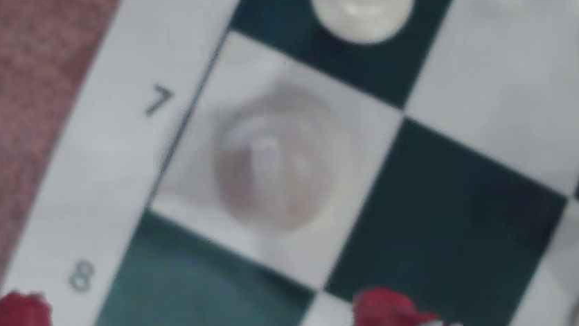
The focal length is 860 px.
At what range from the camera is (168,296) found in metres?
0.165

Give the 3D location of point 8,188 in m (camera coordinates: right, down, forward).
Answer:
(-0.056, 0.005, 0.164)

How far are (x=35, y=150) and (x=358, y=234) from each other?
0.214 ft

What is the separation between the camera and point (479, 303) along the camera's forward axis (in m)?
0.164

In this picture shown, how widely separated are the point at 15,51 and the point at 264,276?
66mm

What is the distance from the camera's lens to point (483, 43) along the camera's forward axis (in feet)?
0.525

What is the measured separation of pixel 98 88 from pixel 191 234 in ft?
0.110

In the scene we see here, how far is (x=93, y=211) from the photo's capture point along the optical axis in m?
0.164

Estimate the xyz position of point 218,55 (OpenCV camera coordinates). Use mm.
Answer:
(-13, -20, 161)

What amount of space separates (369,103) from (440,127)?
14 millimetres

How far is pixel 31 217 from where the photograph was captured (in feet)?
0.541

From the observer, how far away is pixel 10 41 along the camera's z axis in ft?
0.531

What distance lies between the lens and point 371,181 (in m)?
0.163

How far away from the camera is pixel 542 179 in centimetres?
16.2

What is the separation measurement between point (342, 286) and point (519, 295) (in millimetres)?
36

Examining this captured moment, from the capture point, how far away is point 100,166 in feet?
0.537

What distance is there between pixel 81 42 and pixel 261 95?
37 millimetres

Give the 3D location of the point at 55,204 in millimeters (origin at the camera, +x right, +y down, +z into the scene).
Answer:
(-46, 8, 164)
